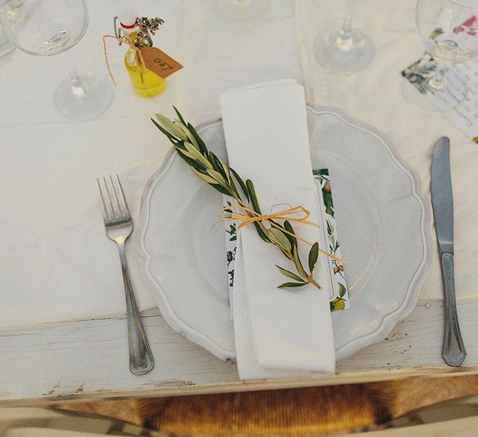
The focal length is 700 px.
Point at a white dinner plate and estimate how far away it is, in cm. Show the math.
Pixel: (361, 230)
Edge pixels: (141, 256), (429, 219)
Size in the image = √((429 − 141)² + (256 − 219)²) = 290 px
Physical size ≈ 28.5 cm
Depth = focal length × physical size ÷ size in the image = 700 × 28.5 ÷ 290 = 68.8 cm
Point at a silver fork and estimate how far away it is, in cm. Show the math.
Pixel: (120, 235)
Edge pixels: (110, 176), (143, 373)
Size in the image = √((143 − 110)² + (373 − 176)²) = 200 px
Physical size ≈ 20.4 cm
Depth = focal length × physical size ÷ size in the image = 700 × 20.4 ÷ 200 = 71.4 cm
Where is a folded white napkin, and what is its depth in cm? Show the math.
Pixel: (257, 276)
Edge pixels: (265, 85), (286, 376)
Size in the image = √((286 − 265)² + (376 − 85)²) = 292 px
Physical size ≈ 27.4 cm
Depth = focal length × physical size ÷ size in the image = 700 × 27.4 ÷ 292 = 65.7 cm
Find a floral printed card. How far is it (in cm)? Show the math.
Pixel: (322, 239)
Edge pixels: (226, 243), (339, 244)
Size in the image = √((339 − 226)² + (244 − 243)²) = 113 px
Physical size ≈ 11.2 cm
Depth = focal length × physical size ÷ size in the image = 700 × 11.2 ÷ 113 = 69.4 cm
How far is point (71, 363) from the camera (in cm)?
67.5
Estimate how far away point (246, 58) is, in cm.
81.2
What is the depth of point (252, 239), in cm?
66.4
